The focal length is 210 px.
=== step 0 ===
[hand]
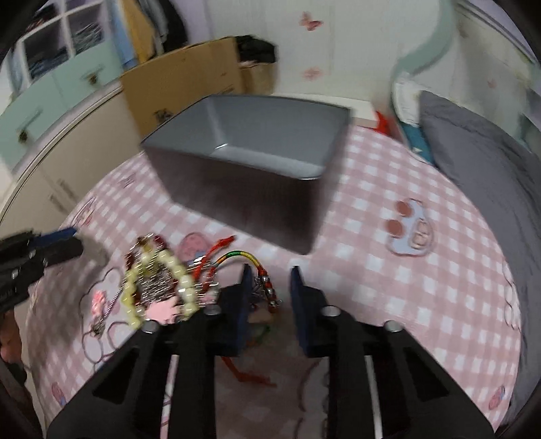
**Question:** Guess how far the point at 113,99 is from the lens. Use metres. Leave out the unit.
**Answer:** 0.613

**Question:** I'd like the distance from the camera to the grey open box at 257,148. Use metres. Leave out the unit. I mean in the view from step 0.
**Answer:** 0.209

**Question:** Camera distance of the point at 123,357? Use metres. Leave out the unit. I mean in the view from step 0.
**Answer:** 0.046

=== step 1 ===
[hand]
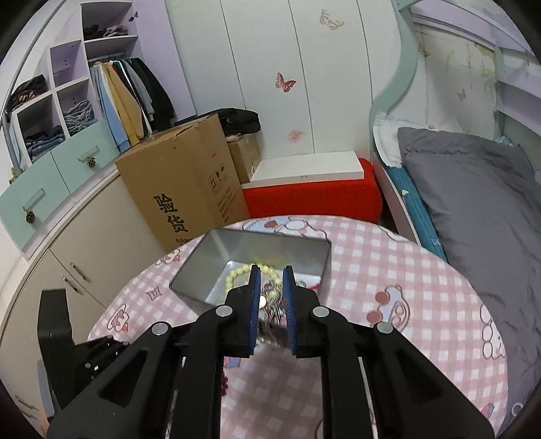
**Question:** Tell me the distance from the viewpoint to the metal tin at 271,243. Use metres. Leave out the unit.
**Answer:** 0.225

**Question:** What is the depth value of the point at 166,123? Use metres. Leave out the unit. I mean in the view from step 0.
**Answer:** 0.150

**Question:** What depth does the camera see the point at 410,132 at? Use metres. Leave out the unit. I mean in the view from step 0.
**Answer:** 0.734

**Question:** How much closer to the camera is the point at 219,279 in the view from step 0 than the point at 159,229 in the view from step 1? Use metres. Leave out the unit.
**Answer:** 0.854

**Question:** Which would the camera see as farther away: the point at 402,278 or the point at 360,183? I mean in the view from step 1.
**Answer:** point at 360,183

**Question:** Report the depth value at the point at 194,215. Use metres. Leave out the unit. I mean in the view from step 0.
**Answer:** 0.170

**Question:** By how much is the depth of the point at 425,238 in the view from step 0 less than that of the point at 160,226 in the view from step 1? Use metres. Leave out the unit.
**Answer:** 0.836

